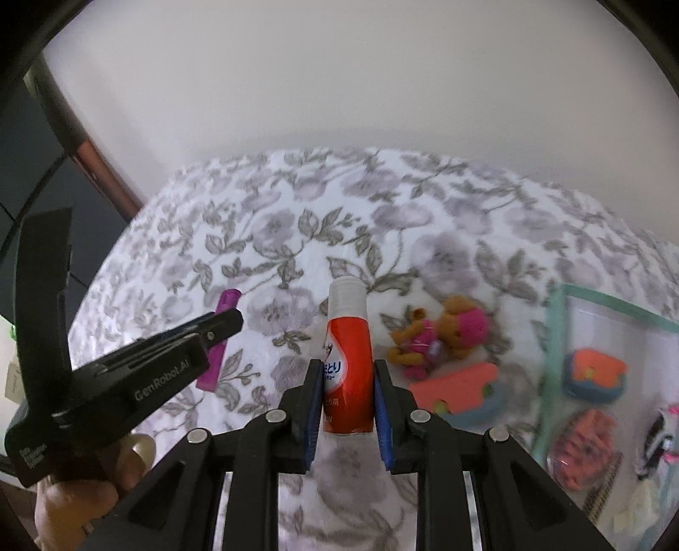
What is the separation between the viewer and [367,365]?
0.354ft

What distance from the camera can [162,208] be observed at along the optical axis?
0.47 meters

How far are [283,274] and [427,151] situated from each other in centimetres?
28.6

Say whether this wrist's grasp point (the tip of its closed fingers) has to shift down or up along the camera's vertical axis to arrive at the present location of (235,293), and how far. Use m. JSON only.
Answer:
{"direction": "up", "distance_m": 0.040}

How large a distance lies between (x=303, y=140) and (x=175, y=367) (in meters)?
0.46

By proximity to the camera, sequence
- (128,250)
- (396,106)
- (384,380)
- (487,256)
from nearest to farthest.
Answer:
(384,380) < (487,256) < (396,106) < (128,250)

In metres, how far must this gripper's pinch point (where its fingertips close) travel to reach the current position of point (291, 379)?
0.11

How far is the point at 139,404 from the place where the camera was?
0.227 ft

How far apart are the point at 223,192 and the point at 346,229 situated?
0.908ft

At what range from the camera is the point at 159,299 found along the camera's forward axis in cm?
31.5

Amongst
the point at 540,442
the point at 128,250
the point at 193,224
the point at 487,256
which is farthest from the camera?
the point at 128,250

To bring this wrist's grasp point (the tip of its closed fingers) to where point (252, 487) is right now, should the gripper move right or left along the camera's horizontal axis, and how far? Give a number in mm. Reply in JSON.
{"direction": "left", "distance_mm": 24}

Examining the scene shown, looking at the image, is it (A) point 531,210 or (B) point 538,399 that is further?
(A) point 531,210

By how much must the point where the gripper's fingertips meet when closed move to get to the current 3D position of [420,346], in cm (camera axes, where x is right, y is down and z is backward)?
(5.5, -0.1, -5.6)

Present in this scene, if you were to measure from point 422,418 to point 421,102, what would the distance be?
0.39m

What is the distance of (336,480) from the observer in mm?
168

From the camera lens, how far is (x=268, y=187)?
37.3cm

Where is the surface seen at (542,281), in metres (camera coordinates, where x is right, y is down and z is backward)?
(0.195, -0.017, -0.202)

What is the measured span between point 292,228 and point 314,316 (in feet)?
0.42

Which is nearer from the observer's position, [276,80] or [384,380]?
[384,380]

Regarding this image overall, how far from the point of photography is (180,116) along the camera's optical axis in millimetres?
445

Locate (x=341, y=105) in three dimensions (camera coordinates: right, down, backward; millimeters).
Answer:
(-4, -306, -332)

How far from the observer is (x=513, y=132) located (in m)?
0.25

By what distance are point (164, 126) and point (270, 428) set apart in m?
0.83

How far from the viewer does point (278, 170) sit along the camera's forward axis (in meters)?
0.40

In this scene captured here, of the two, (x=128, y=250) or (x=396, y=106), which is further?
(x=128, y=250)

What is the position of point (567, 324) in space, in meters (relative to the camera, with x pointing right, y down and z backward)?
(0.207, 0.024, -0.175)
